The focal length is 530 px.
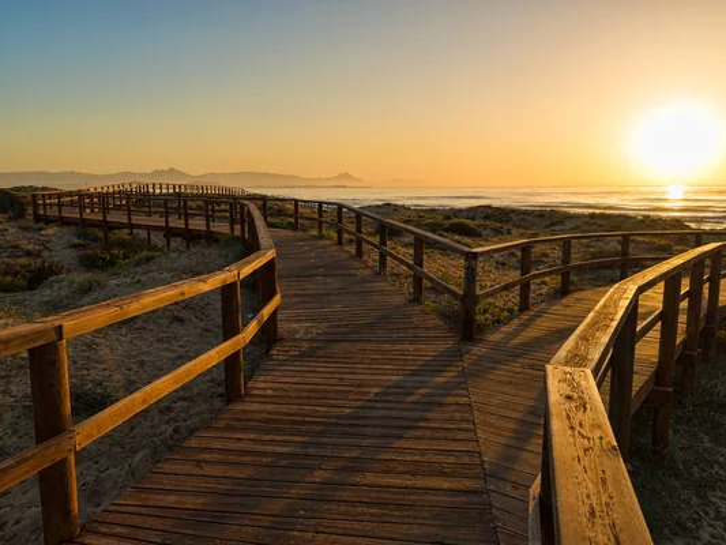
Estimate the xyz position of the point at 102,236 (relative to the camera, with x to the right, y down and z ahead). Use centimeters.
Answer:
(-1070, -148, 2221)

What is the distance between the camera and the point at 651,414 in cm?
648

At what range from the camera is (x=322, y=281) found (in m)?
9.82

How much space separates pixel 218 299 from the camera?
409 inches

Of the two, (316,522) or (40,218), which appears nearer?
(316,522)

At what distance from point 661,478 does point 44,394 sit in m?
5.39

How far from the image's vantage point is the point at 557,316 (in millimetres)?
7705

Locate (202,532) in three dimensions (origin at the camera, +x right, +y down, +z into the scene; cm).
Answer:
(-82, 133, 276)

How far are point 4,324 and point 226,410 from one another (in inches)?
235

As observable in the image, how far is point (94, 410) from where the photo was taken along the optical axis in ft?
19.6

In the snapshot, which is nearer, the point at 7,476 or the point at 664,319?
the point at 7,476

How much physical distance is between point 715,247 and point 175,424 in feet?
21.7

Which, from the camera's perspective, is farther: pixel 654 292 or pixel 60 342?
pixel 654 292

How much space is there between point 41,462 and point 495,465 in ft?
8.16

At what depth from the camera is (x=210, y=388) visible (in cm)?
661

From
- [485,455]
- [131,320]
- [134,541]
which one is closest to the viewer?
[134,541]

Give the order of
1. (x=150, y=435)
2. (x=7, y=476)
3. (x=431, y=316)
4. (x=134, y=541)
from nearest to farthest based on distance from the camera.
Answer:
(x=7, y=476), (x=134, y=541), (x=150, y=435), (x=431, y=316)

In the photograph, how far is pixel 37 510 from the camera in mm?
4379

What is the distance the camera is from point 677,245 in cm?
2238

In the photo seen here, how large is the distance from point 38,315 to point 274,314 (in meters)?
6.40

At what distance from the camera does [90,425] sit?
8.76 ft

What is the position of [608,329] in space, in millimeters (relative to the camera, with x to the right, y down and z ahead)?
(1111, 256, 2385)

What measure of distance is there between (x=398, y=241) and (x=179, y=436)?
668 inches
